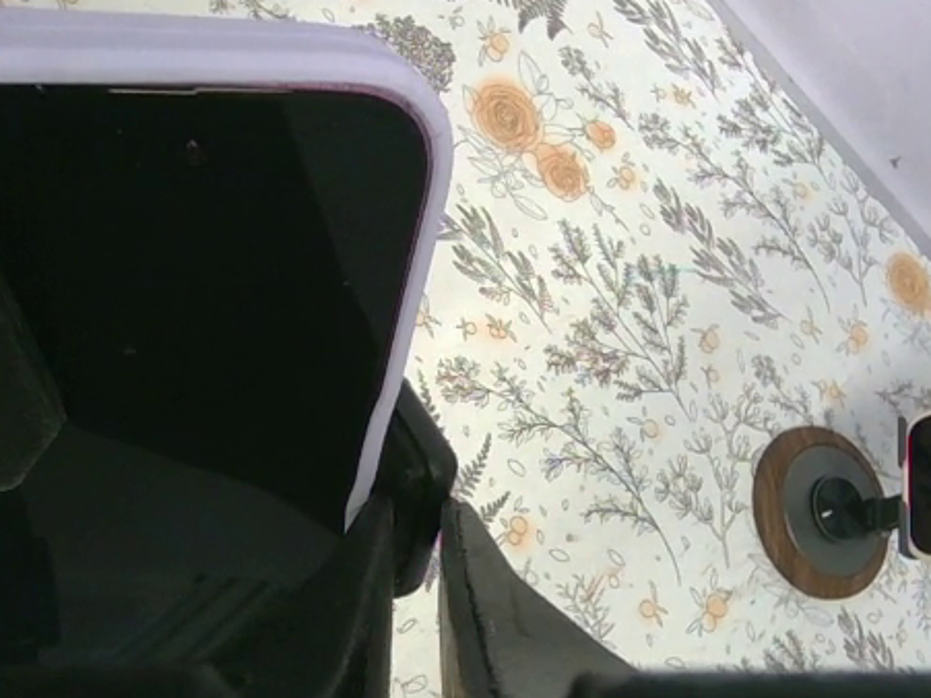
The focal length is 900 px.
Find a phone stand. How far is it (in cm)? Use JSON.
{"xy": [826, 515], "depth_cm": 47.5}
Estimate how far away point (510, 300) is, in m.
0.44
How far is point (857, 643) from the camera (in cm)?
47.7
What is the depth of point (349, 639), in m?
0.09
